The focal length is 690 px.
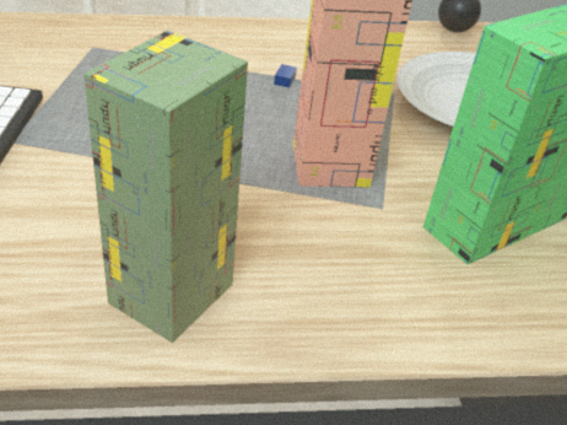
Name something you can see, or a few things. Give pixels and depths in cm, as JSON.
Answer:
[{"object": "block", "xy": [285, 75], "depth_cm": 81.2}, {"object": "box", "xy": [167, 177], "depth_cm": 41.1}, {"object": "ball", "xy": [459, 10], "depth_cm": 93.5}]

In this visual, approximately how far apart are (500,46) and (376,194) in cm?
20.3

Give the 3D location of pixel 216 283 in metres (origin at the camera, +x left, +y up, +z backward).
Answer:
(0.052, -0.055, -0.532)

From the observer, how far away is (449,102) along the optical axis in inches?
32.13

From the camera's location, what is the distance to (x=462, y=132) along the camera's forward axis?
566mm

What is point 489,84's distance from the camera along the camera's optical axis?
52.9 cm

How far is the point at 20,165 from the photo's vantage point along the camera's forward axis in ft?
2.154

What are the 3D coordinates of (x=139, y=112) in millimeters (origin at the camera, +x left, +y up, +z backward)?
(83, 58, -395)

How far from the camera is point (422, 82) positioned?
2.744ft

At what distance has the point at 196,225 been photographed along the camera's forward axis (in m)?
0.465

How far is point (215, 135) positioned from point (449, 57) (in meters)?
0.525

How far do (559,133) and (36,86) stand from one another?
1.793 ft

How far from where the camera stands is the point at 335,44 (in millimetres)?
578

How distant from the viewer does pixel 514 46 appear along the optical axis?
500mm
